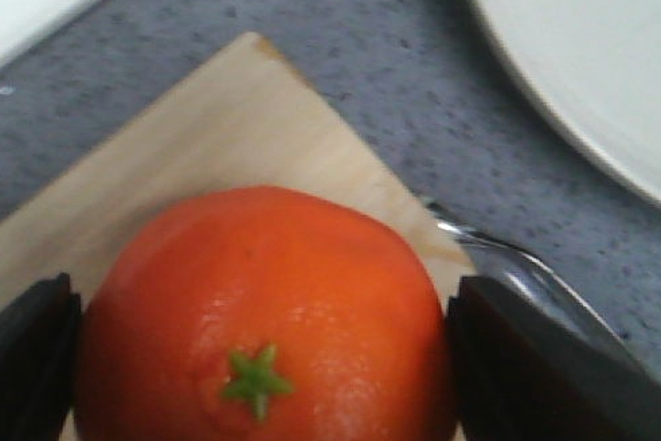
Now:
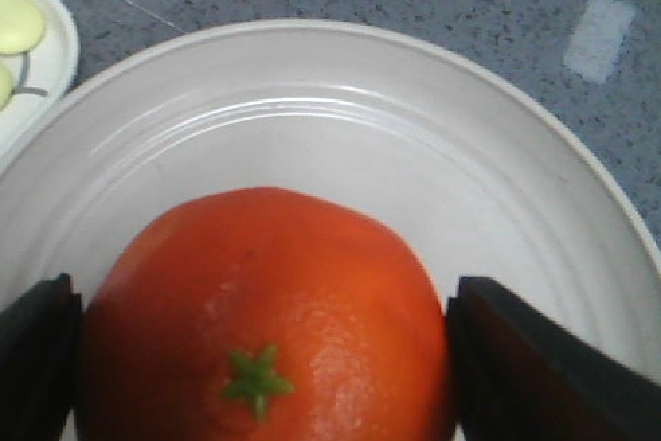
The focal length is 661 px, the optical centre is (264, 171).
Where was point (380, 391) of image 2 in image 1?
moved
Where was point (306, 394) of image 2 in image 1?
moved
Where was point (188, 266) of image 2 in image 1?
moved
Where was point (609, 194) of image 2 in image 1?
out of view
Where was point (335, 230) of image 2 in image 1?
moved
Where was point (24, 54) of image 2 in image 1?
out of view
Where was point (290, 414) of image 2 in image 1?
moved
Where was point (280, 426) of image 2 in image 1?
moved
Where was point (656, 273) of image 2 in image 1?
out of view
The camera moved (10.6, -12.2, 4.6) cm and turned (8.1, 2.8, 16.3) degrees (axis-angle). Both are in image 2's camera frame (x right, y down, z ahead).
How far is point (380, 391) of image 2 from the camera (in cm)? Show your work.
In image 1: it moved, so can't triangulate
Depth by eye ≈ 10.0 cm
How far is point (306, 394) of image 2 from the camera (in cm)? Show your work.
In image 1: it moved, so can't triangulate
Depth by eye ≈ 9.7 cm
